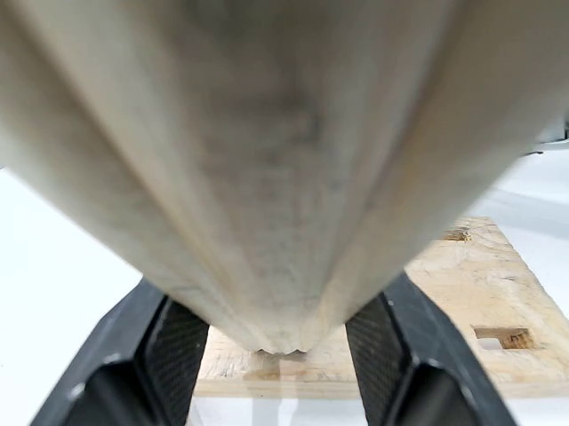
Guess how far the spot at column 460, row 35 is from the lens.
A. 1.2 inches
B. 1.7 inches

A

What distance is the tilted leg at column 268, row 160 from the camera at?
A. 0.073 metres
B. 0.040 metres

B

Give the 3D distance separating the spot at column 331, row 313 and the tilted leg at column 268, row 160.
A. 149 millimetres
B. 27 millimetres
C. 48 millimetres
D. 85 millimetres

C

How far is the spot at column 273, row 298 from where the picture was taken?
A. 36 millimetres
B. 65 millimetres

B

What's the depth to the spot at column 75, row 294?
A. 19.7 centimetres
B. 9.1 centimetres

A

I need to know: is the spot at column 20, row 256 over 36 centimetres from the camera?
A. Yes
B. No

B

